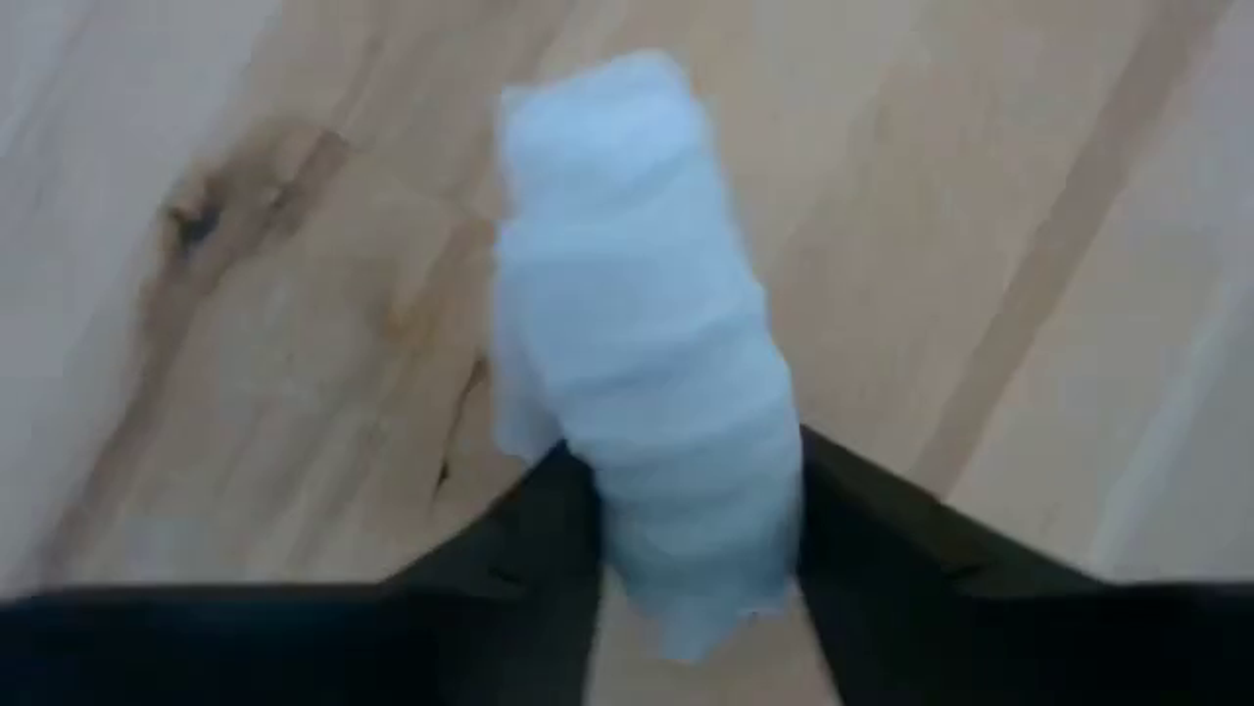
narrower than 6.5cm, the bandage roll near [647, 336]? (Y/N) Answer: Y
If you measured the bandage roll near [647, 336] with a tape, what would you get along its longest side (centimeters)? Answer: I'd put the bandage roll near [647, 336] at 7.8cm.
how far away is the bandage roll near [647, 336] from the camera in this shot
Report lengths in centimeters. Answer: Roughly 7.6cm from the viewpoint.
